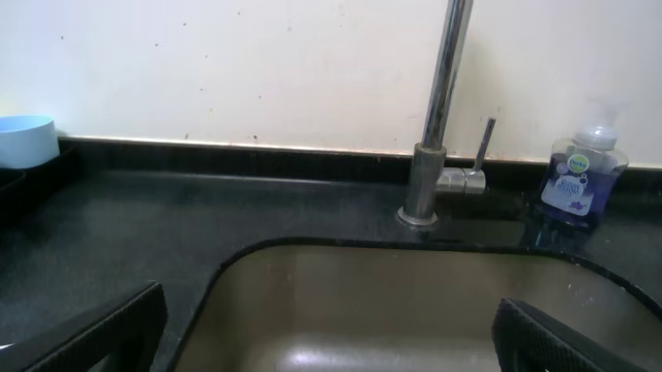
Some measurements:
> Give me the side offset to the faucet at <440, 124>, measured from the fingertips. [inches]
Estimate: 4 inches right.
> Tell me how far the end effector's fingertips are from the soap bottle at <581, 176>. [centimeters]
41 centimeters, roughly.
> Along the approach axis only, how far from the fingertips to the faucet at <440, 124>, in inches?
About 10 inches along the axis.
